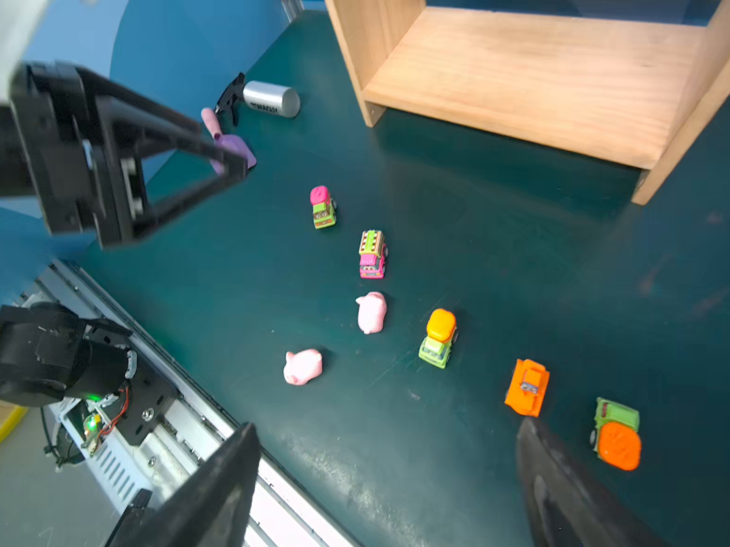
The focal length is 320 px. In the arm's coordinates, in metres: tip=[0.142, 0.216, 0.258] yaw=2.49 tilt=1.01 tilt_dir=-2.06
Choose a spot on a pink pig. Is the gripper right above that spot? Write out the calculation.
Pink pig: at (373, 306)
Spot straight below the gripper: (442, 445)
Gap right in the picture ~ -0.060 m
Gap up in the picture ~ 0.128 m
Picture right, in the arm's axes = (cos(yaw), sin(yaw)) = (cos(2.49), sin(2.49)) = (-0.795, 0.606)
Picture up, in the arm's axes = (-sin(yaw), cos(yaw)) = (-0.606, -0.795)
Move = gap right * picture right + gap up * picture up = -0.060 * (-0.795, 0.606) + 0.128 * (-0.606, -0.795) = (-0.030, -0.138) m
Target = tip + move = (0.142, 0.216) + (-0.030, -0.138) = (0.112, 0.078) m
Distance to move = sqrt((-0.030)**2 + (-0.138)**2) = 0.141 m
Lined up (within 0.02 m)? 0.141 >= 0.02, so no
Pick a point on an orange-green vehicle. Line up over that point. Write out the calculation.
Orange-green vehicle: at (435, 347)
Spot straight below the gripper: (442, 445)
Gap right in the picture ~ 0.004 m
Gap up in the picture ~ 0.080 m
Picture right, in the arm's axes = (cos(yaw), sin(yaw)) = (cos(2.49), sin(2.49)) = (-0.795, 0.606)
Picture up, in the arm's axes = (-sin(yaw), cos(yaw)) = (-0.606, -0.795)
Move = gap right * picture right + gap up * picture up = 0.004 * (-0.795, 0.606) + 0.080 * (-0.606, -0.795) = (-0.052, -0.061) m
Target = tip + move = (0.142, 0.216) + (-0.052, -0.061) = (0.090, 0.155) m
Distance to move = sqrt((-0.052)**2 + (-0.061)**2) = 0.080 m
Lined up before moving (within 0.02 m)? 0.080 >= 0.02, so no
